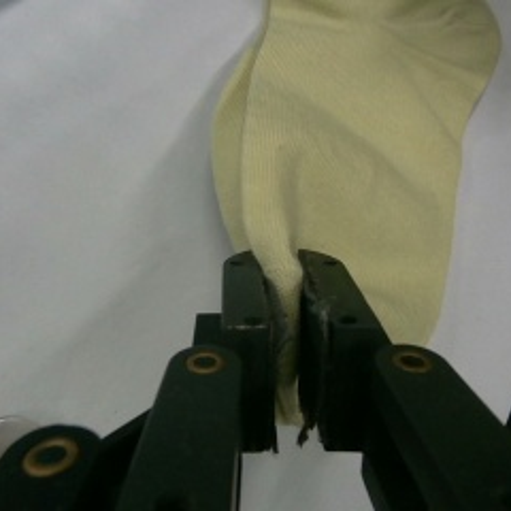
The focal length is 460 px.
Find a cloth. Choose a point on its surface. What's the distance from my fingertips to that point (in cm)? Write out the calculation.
Where the fingertips would meet: pixel (285, 281), depth ≈ 11.2 cm
Cloth: pixel (354, 90), depth ≈ 15.8 cm
Forward = object depth − fingertip depth = 15.8 − 11.2 = 4.6 cm
Right of the fingertips ≈ 2.8 cm
Down from the fingertips ≈ -6.3 cm
Straight-line distance = √(forward² + right² + down²) = √(4.6² + 2.8² + (-6.3)²) = 8.3 cm
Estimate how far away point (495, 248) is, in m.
0.15
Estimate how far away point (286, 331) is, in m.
0.09
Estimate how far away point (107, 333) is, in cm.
11.6
